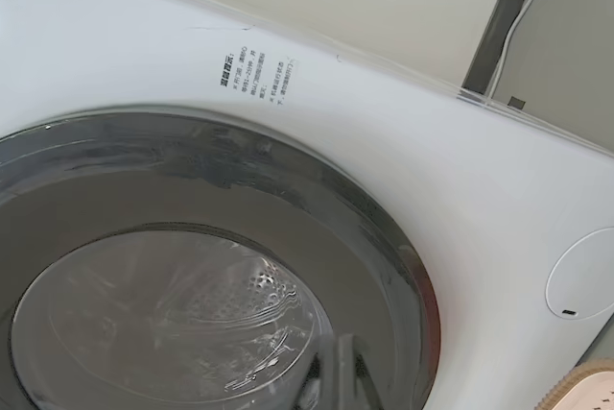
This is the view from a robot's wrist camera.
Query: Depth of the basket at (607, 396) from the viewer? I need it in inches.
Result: 15.8 inches.
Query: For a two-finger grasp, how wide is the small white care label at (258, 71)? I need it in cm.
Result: 3.4 centimetres.
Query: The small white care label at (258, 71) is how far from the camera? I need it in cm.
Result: 32.2 centimetres.
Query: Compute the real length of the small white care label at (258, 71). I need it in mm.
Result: 48 millimetres.
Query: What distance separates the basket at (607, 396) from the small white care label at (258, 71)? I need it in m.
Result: 0.386 metres.
